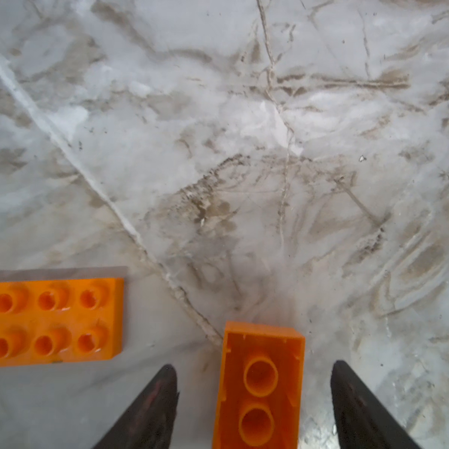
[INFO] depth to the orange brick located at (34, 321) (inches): 4.0
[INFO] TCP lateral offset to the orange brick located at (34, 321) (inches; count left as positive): 3.5
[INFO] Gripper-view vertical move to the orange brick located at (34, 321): up
